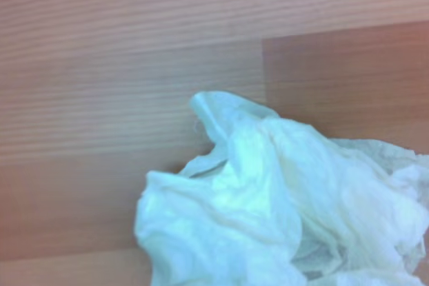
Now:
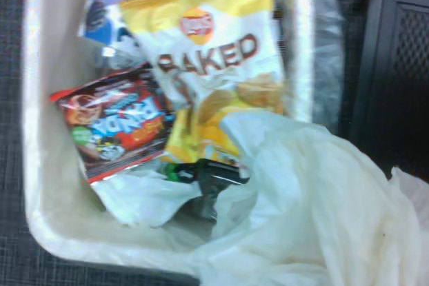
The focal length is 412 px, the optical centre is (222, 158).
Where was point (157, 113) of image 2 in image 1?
out of view
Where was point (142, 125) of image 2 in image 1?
out of view
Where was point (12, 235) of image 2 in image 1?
out of view
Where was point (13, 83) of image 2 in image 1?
out of view
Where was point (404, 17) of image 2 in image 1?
out of view
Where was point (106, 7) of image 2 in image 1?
out of view
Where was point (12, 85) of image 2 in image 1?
out of view
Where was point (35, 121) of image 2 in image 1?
out of view
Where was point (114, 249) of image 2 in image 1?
out of view
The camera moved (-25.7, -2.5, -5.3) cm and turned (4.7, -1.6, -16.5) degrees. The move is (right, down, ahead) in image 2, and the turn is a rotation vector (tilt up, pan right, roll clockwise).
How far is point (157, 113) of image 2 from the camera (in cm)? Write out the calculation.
Match in image 1: out of view, so can't triangulate
Depth ≈ 37.8 cm
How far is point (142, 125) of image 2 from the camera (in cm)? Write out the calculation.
Match in image 1: out of view, so can't triangulate
Depth ≈ 37.8 cm
